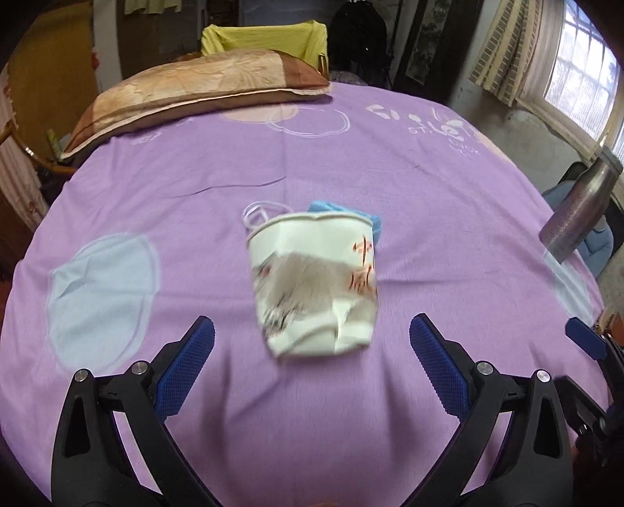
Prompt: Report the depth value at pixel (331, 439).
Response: 0.114 m

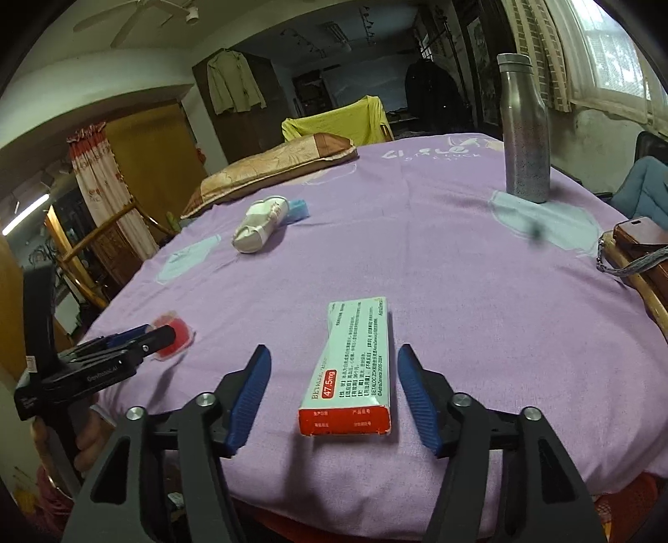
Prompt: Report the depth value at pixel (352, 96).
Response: 4.039 m

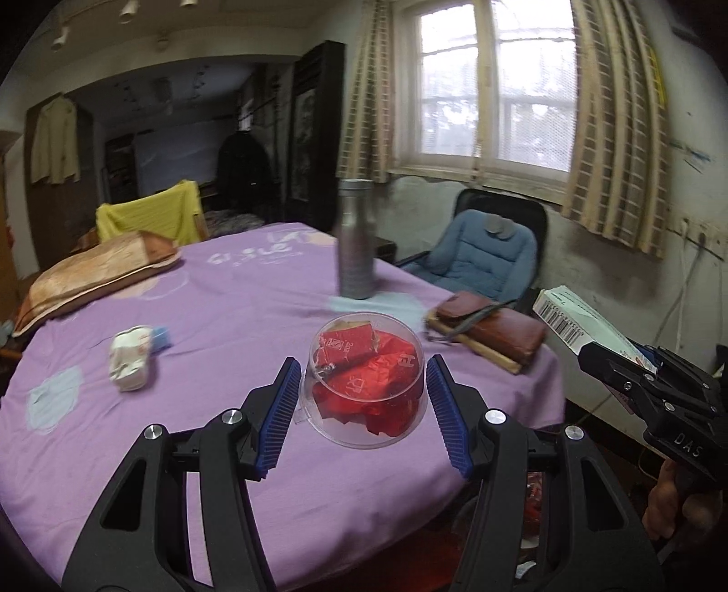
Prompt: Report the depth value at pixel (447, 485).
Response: 0.204 m

